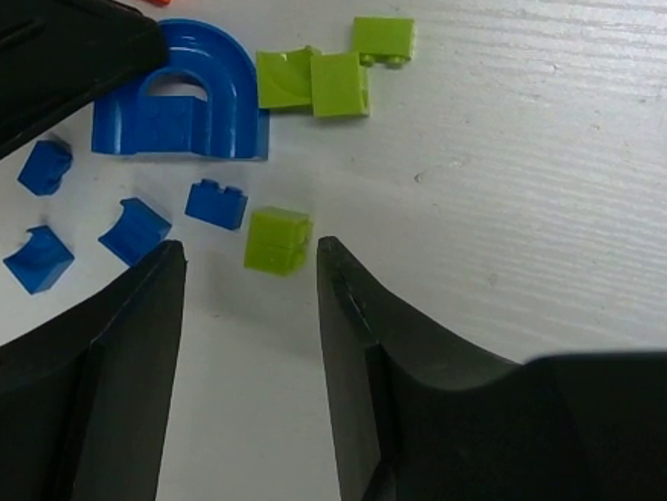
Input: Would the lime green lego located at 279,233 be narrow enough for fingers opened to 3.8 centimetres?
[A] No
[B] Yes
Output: [B]
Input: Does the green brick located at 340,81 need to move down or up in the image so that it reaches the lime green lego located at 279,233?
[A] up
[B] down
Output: [B]
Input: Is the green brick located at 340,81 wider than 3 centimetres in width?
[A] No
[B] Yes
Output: [A]
